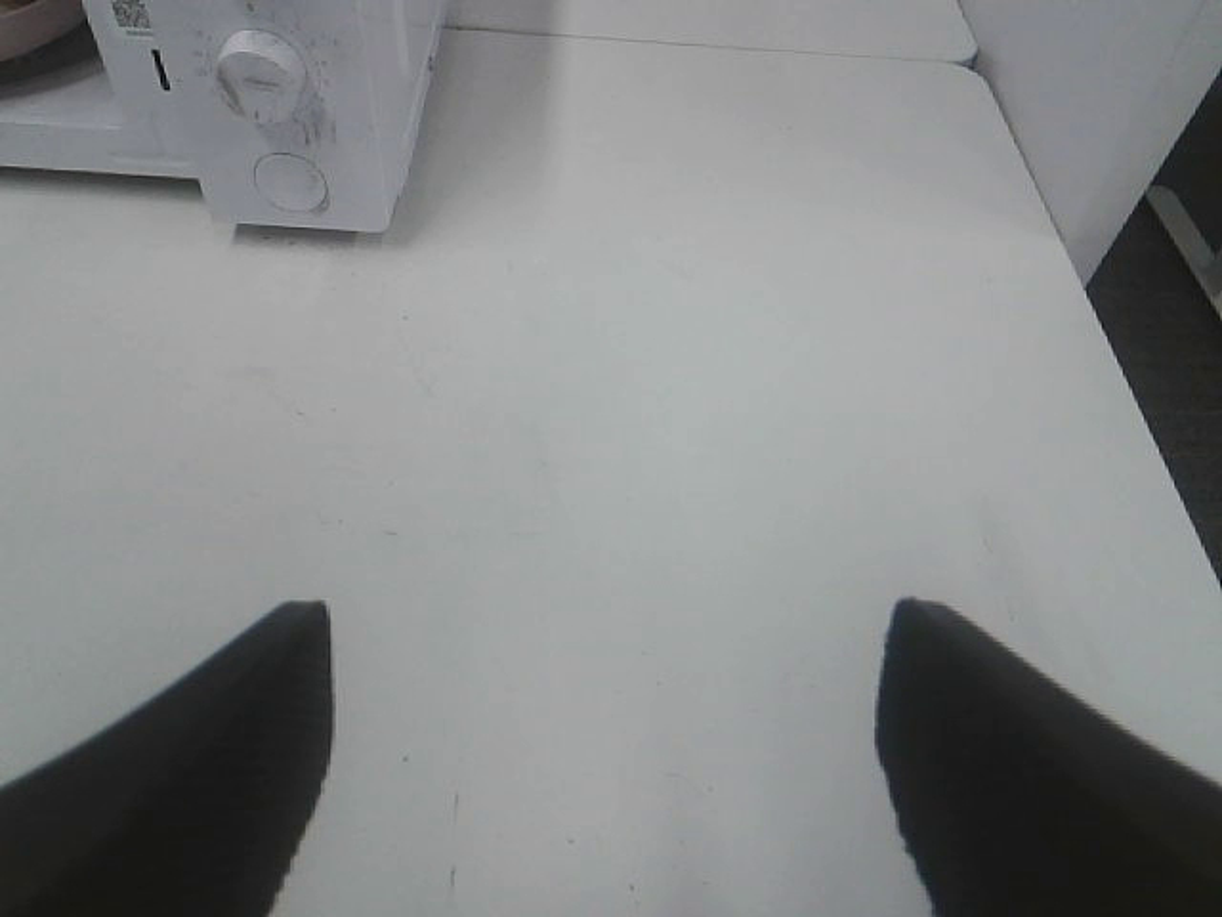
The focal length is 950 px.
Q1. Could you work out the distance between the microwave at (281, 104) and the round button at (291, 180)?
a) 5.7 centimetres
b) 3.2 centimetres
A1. a

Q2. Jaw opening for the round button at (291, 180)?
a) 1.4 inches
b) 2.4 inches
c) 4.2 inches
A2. a

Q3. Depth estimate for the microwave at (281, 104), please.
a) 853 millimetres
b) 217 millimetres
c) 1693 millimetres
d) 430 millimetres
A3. d

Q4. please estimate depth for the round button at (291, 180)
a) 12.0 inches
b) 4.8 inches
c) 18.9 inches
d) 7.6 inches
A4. c

